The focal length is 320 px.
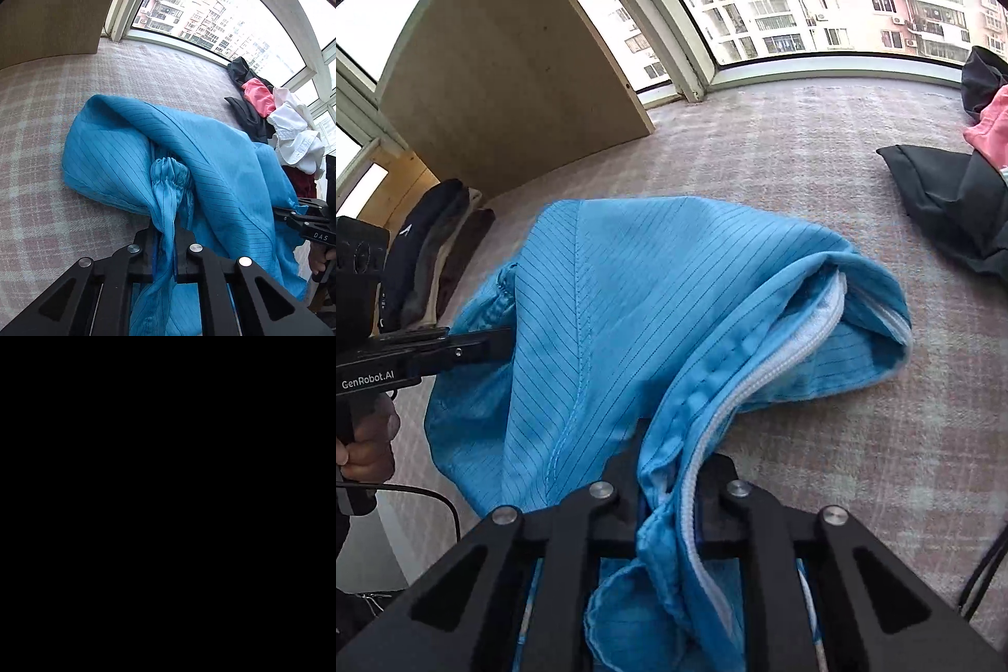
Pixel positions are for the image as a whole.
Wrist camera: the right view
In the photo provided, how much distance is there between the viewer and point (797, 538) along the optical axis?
0.209ft

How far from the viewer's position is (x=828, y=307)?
99mm

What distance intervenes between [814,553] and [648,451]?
0.191 feet

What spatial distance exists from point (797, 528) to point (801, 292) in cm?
7.7

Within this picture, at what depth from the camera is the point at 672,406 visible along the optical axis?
0.319 feet

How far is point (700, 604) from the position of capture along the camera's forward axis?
0.07 m

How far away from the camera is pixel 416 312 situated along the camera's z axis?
373 mm

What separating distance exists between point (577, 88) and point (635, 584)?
0.46 meters

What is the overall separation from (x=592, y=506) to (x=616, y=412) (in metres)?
0.05

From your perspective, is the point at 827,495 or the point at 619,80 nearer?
the point at 827,495

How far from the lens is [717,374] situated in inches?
3.85

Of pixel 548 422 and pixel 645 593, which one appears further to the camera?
pixel 548 422

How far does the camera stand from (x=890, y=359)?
12.8 centimetres

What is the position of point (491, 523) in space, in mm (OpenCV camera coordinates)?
(-45, 47, 60)

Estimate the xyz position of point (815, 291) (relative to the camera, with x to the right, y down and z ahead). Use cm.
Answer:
(5.1, -1.6, 10.4)

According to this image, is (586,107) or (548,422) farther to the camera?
(586,107)

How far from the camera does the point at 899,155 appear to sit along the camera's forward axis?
0.17m
